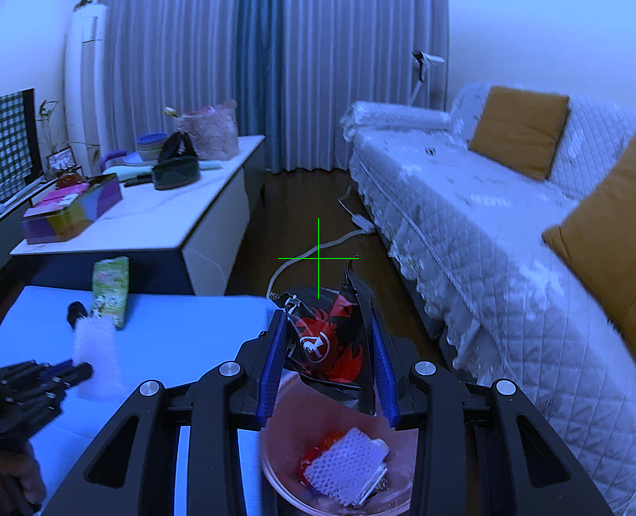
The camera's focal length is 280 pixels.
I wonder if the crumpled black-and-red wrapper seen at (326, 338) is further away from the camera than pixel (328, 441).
No

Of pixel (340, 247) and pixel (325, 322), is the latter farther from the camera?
No

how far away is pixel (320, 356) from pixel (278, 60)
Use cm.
221.3 centimeters

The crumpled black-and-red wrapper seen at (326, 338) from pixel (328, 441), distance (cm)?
48.3 centimeters

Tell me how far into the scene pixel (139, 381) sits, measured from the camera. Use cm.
29.3 centimeters

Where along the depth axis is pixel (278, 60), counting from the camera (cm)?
167.4 centimeters

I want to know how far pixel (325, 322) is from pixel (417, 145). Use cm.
127.1 centimeters

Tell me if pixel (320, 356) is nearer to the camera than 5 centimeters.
No

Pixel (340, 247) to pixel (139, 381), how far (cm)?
98.6 centimeters

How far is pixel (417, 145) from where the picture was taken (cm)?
115.6 centimeters

